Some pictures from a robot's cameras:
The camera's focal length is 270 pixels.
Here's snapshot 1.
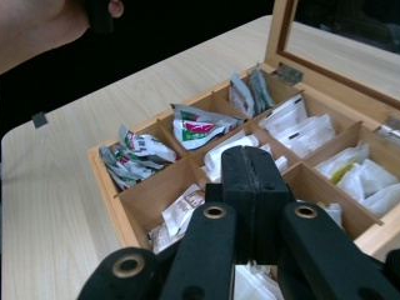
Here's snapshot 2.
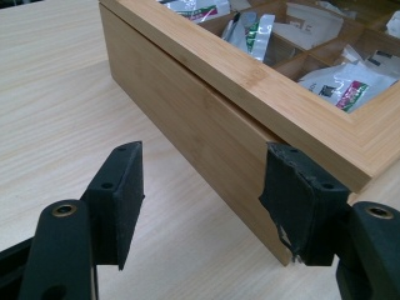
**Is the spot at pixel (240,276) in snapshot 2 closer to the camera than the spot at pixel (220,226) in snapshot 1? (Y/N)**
N.

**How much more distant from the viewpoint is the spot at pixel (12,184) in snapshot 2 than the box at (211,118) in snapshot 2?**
Around 2.6 centimetres.

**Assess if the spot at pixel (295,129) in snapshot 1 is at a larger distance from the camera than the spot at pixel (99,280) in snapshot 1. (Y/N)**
Y.

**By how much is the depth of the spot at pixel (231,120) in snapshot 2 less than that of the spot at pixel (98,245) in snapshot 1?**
14.6 centimetres.

